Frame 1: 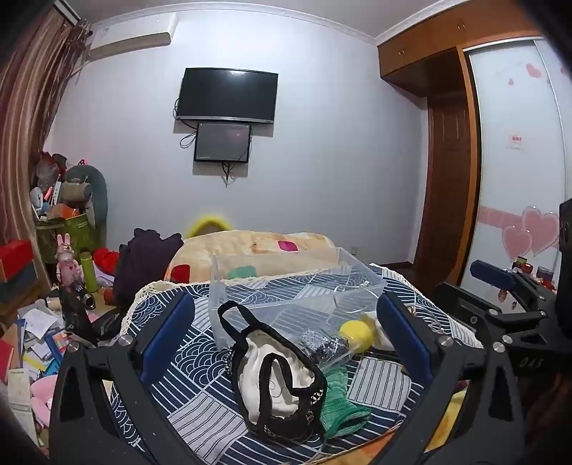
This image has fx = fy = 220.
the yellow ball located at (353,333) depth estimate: 250 mm
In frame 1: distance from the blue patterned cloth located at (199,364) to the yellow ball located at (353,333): 202 mm
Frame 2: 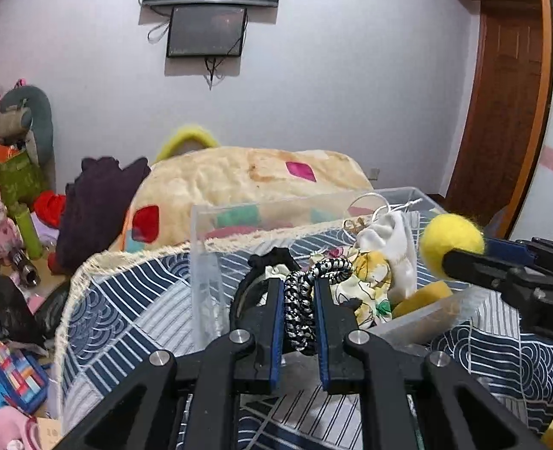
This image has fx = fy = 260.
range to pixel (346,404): 155 mm
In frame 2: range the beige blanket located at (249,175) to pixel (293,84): 977 mm
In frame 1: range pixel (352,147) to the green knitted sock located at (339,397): 1934 mm
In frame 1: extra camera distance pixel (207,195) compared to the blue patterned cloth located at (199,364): 1327 mm
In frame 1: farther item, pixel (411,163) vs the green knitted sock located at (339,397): pixel (411,163)
